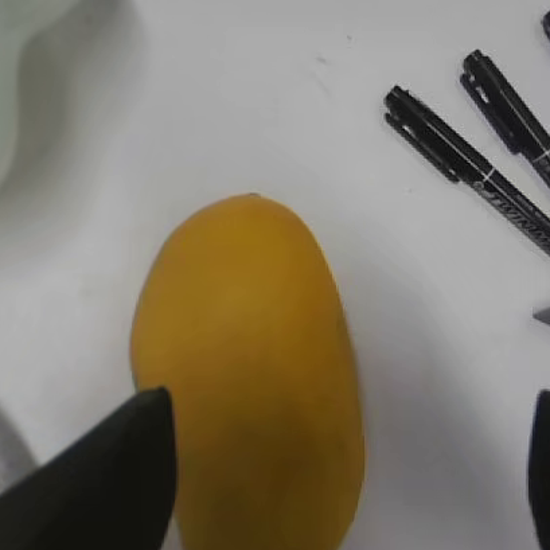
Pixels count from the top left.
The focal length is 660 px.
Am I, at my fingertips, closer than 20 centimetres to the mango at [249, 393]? Yes.
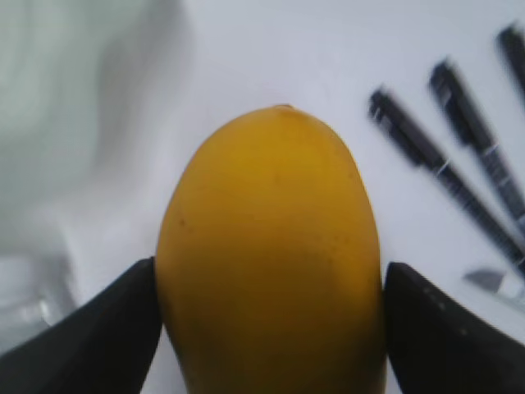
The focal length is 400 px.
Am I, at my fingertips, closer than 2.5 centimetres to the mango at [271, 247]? No.
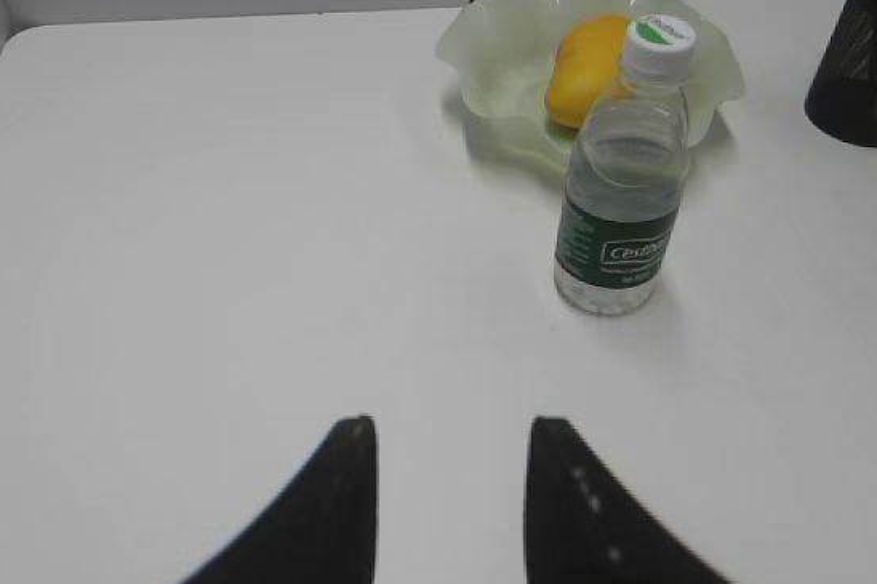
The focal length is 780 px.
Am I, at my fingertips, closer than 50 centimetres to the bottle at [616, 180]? Yes.
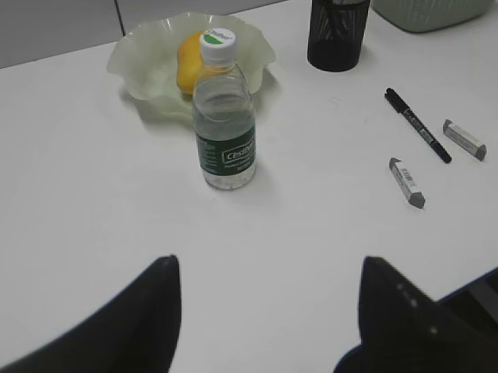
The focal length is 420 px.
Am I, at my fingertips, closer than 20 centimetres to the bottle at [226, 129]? No.
